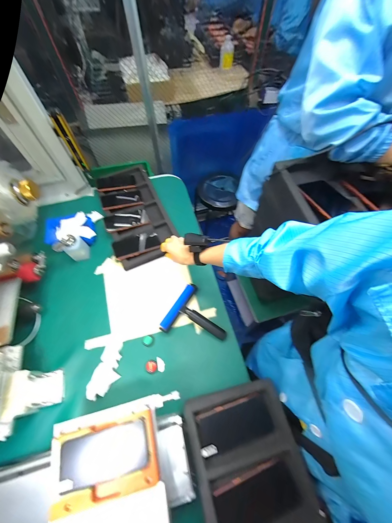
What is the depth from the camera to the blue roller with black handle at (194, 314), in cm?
60.7
